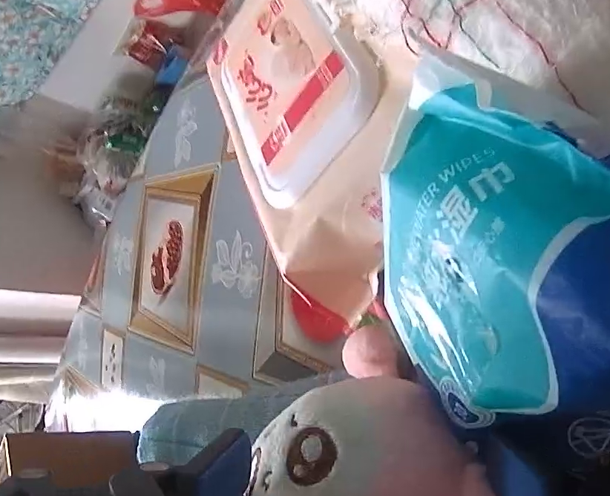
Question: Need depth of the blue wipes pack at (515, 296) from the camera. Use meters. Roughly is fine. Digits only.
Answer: 0.10

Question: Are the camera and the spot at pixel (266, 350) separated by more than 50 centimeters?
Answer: No

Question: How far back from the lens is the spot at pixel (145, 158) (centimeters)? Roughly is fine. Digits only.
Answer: 47

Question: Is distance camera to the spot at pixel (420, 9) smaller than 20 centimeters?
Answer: Yes

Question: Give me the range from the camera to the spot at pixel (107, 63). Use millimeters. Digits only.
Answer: 1656

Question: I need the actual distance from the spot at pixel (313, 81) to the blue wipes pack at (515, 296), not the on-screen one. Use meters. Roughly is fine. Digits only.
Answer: 0.13

